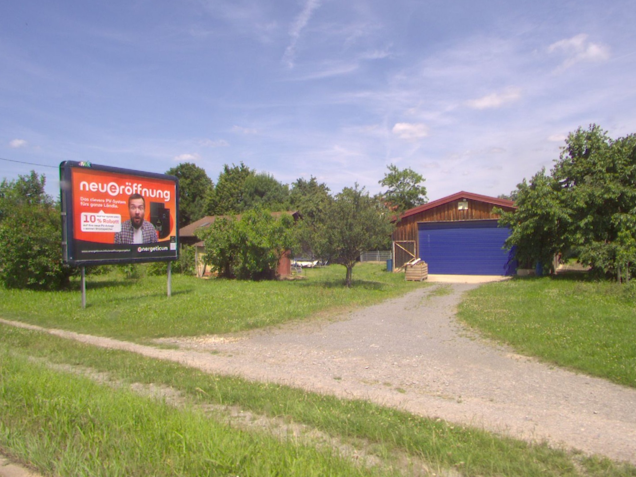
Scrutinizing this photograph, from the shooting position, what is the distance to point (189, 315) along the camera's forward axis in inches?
447

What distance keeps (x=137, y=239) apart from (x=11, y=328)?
4930 millimetres

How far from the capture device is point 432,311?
42.3 ft

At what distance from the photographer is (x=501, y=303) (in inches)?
518

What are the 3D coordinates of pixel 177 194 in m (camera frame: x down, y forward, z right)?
(-1.46, 15.47, -4.90)

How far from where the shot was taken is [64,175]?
12.6 m

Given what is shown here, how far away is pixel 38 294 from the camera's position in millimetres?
15955

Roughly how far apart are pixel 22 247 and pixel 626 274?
23484 millimetres

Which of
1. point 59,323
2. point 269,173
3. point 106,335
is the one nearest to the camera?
point 106,335

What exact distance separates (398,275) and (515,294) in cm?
1174

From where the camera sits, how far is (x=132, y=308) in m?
12.6

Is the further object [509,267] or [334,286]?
[509,267]

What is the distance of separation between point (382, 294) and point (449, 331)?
7779 mm

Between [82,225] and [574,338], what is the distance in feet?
41.4

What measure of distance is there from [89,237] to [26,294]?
17.9ft

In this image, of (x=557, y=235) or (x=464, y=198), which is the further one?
(x=464, y=198)

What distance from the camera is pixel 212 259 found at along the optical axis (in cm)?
2255

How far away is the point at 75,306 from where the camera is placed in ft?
42.4

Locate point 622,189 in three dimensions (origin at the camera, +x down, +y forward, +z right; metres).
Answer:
(-1.95, 17.63, 12.55)

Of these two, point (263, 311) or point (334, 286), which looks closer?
point (263, 311)

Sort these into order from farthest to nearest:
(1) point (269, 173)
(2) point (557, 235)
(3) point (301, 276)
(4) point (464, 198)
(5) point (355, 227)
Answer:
(1) point (269, 173)
(4) point (464, 198)
(3) point (301, 276)
(2) point (557, 235)
(5) point (355, 227)

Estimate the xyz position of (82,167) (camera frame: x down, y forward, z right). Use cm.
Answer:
(-194, 1271, -671)

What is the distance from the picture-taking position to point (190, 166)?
62.0 metres
